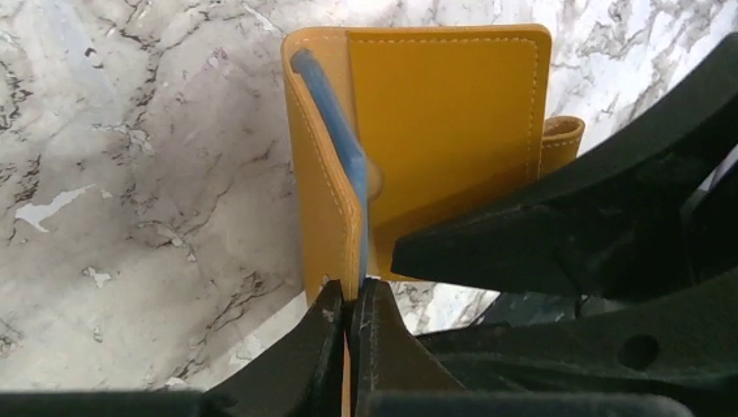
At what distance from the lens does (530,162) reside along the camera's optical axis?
181 mm

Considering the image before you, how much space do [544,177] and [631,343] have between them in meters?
0.064

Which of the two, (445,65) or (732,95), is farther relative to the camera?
(445,65)

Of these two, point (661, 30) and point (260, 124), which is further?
point (661, 30)

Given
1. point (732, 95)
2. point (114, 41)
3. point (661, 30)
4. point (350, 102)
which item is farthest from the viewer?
point (661, 30)

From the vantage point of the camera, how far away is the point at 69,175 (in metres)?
0.158

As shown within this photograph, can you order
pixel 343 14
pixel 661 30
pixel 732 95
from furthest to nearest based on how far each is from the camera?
1. pixel 661 30
2. pixel 343 14
3. pixel 732 95

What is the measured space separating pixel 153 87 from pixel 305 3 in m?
0.061

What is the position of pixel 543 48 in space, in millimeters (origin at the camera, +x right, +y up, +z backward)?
(49, 45, -158)

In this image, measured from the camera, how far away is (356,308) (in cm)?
12.1

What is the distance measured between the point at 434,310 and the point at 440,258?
113 mm

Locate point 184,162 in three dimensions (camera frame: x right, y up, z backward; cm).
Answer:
(-5.8, 1.5, -18.0)

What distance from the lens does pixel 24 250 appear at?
0.154 m

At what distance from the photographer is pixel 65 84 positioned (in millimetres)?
151

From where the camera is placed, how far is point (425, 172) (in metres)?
0.189

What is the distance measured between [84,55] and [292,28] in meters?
0.069

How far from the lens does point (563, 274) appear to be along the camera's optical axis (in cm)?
18.7

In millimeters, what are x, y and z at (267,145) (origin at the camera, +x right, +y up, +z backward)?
(-35, 22, -200)

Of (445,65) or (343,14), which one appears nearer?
(445,65)

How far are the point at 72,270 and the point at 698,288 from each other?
163mm

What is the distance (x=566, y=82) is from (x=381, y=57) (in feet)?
0.659

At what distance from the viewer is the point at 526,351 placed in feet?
0.459

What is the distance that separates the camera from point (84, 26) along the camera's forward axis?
5.95 inches
